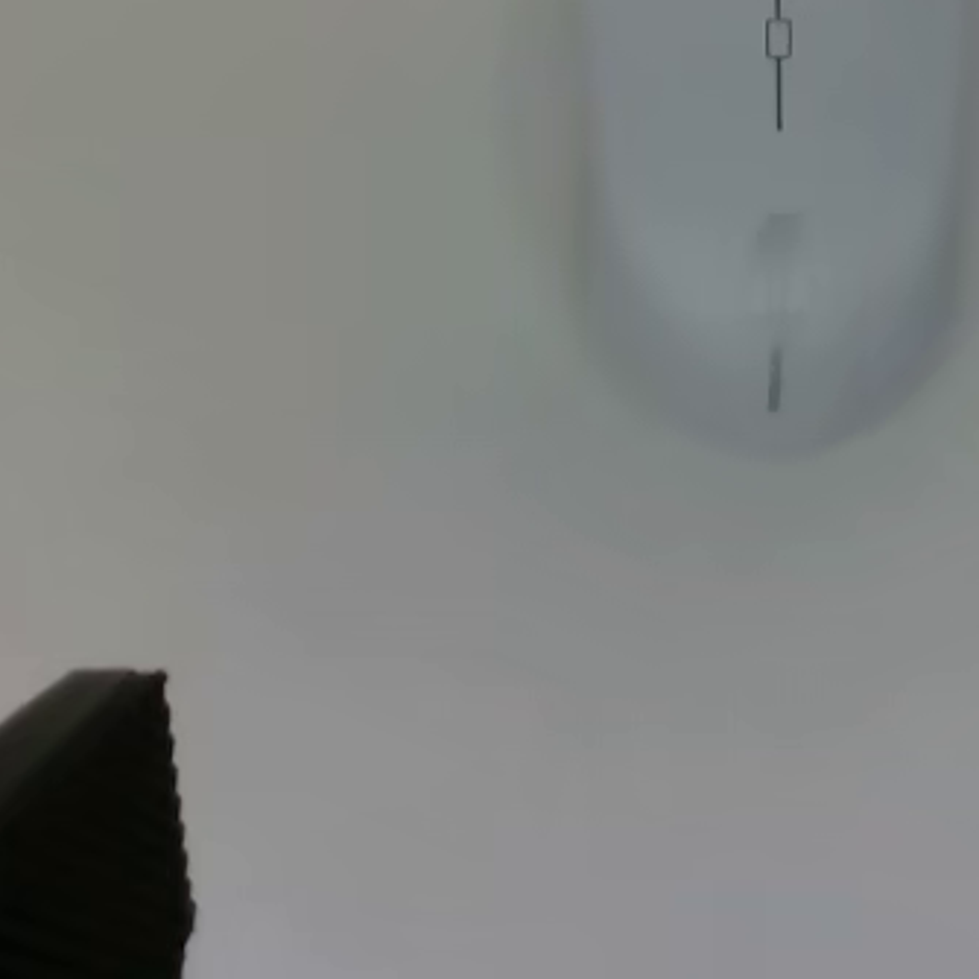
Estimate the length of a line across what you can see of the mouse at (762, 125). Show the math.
Physical size ~ 6.4 cm
Endpoints: (571, 125), (971, 125)
Apparent size = 971 - 571 = 400 px
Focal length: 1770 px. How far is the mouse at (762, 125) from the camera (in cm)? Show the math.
Depth = focal length * physical size / apparent size = 1770 * 6.4 / 400 = 28.3 cm
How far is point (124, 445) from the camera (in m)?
0.28
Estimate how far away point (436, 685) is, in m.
0.28
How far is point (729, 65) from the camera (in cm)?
27.9
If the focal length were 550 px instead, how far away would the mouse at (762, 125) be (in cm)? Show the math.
Depth = focal length * physical size / apparent size = 550 * 6.4 / 400 = 8.8 cm
